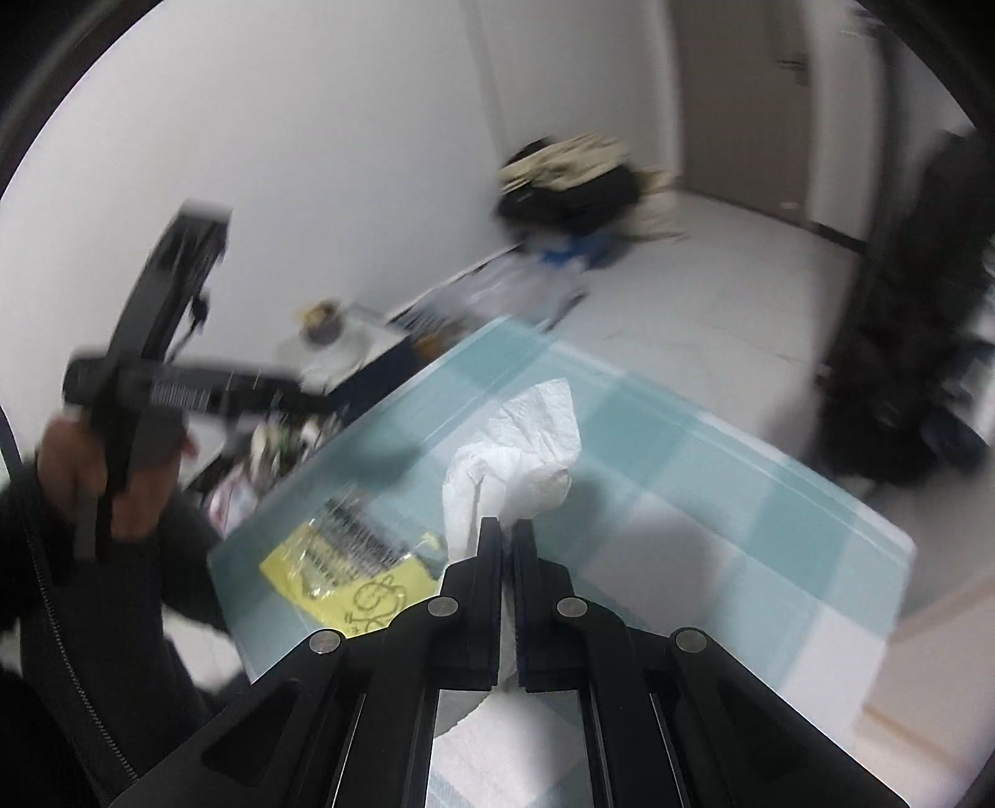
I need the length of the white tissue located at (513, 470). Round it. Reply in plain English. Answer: Estimated 6cm.
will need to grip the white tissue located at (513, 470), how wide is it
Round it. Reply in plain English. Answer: Probably around 4cm.
